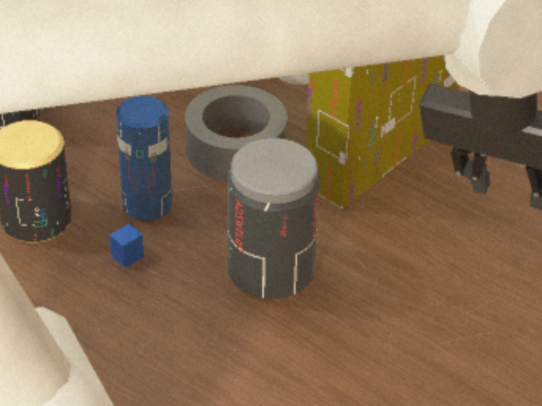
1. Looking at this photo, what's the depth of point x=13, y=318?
roughly 0.90 m
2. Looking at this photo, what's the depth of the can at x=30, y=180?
roughly 1.32 m
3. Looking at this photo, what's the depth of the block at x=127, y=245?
roughly 1.34 m
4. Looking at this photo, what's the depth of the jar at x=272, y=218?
roughly 1.25 m
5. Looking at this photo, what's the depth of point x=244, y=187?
roughly 1.24 m
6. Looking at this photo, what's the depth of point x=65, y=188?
roughly 1.37 m
